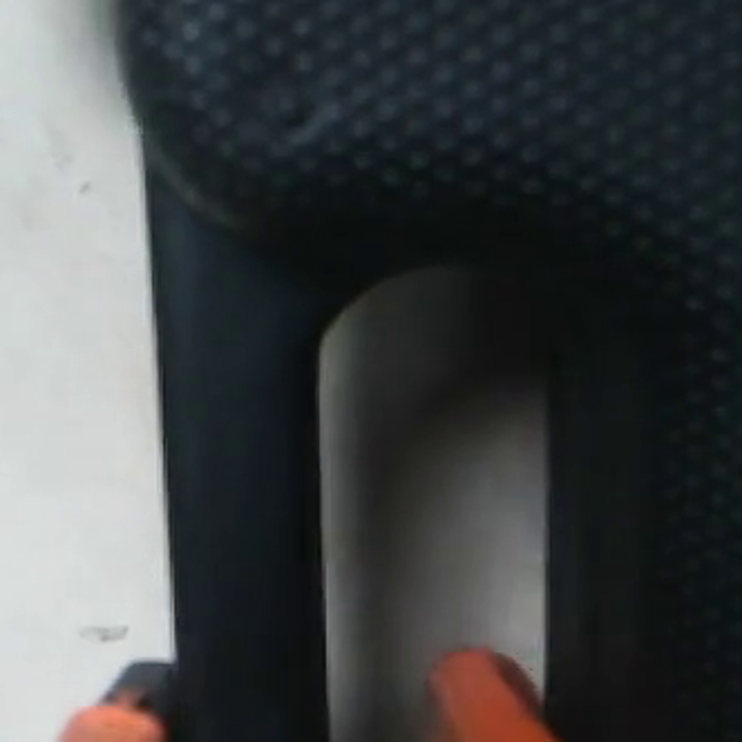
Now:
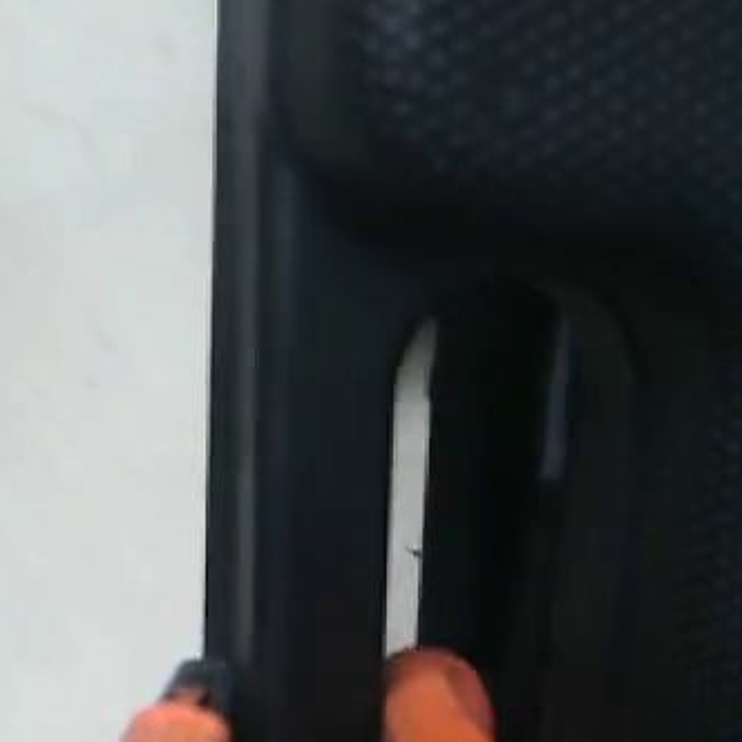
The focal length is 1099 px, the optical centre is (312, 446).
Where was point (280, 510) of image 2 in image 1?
moved
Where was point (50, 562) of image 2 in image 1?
out of view
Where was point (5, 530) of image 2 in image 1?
out of view
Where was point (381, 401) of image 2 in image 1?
moved
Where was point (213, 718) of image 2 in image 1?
on the gripper
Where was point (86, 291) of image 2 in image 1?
out of view
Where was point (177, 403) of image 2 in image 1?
out of view
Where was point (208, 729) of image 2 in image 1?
on the gripper
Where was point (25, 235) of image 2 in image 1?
out of view
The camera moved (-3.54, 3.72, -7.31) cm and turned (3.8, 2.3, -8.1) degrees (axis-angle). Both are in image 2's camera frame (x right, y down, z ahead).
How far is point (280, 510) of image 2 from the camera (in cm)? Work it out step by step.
In image 1: it moved, so can't triangulate
Estimated depth ~ 9.8 cm
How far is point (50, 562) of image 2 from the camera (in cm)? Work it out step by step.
In image 1: out of view, so can't triangulate
Estimated depth ~ 22.6 cm
